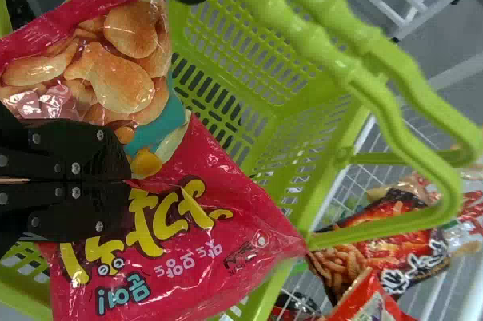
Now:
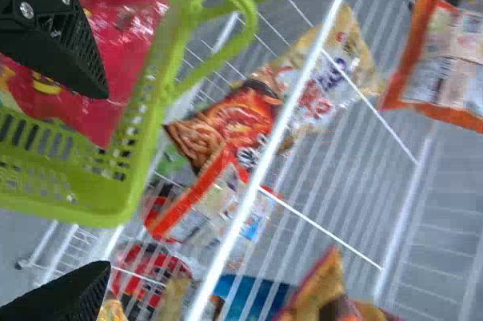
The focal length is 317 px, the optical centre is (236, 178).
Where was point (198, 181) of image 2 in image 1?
[335, 311]
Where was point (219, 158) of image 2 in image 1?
[362, 286]
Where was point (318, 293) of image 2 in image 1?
out of view
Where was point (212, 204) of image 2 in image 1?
out of view
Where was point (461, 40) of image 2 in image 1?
out of view
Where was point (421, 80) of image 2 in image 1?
out of view
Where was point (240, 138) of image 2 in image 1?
[385, 258]
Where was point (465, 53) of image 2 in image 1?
out of view
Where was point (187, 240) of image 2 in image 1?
out of view
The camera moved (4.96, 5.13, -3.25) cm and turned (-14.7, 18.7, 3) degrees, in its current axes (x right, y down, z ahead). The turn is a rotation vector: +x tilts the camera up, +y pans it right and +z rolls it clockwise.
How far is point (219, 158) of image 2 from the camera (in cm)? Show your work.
Match in image 1: (362, 286)
Lens distortion: small
Corrected for the turn = (362, 286) rotated by (14.7, -18.7, -3) degrees = (252, 193)
Disparity in y = 193 - 158 = 35 px
Pixels from centre = 193 - 178 = 15 px
Depth = (focal length · move down - pixels from centre · move ahead) / disparity = (317 · 5.13 - 15 · (-3.25)) / 35 = (1626.21 - (-48.75)) / 35 = 1674.96 / 35 = 47.9 cm
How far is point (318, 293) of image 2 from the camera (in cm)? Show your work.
Match in image 1: out of view, so can't triangulate
Depth by eye ≈ 30.9 cm
